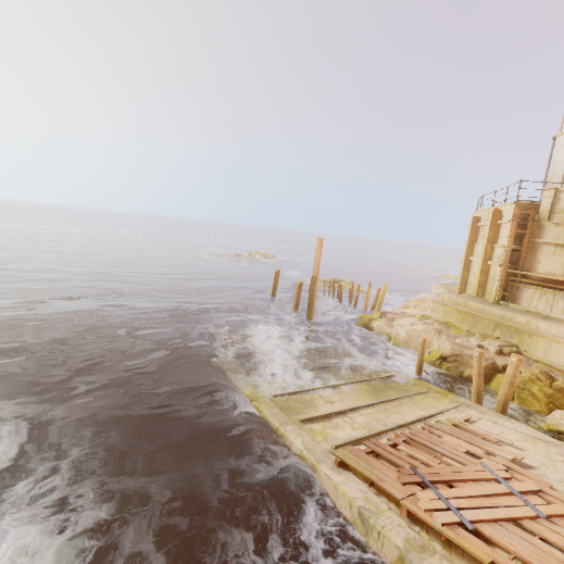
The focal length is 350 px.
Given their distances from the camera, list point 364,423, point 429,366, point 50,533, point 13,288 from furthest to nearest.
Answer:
point 13,288, point 429,366, point 364,423, point 50,533

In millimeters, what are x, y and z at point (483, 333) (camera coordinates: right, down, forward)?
(9564, 2454, 16279)

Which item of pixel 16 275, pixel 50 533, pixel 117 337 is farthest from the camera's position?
pixel 16 275

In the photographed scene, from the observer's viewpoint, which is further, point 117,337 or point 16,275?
point 16,275

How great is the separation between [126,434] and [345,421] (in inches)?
258

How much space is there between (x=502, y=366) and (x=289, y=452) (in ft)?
32.5

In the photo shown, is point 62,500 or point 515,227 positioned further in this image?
point 515,227

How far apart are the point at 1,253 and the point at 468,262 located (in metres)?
48.5

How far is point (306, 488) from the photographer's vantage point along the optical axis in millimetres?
8210

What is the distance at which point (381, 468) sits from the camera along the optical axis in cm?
761

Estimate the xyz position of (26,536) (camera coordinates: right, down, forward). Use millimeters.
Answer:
(-4859, 4853, 6604)

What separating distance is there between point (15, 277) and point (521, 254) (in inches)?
1427

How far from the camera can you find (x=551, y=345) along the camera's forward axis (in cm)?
1341

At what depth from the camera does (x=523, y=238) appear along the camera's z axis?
54.9 feet

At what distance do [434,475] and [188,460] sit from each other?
6214mm

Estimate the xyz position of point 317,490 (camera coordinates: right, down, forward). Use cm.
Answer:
(84, 490, 800)

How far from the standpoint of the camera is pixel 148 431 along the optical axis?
34.7 feet

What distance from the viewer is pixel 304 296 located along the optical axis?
33.8 metres

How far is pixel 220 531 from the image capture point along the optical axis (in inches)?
279

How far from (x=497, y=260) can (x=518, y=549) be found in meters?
15.5

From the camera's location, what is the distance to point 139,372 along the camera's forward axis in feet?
47.5

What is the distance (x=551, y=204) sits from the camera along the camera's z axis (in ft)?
51.6

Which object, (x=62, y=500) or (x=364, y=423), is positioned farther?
(x=364, y=423)
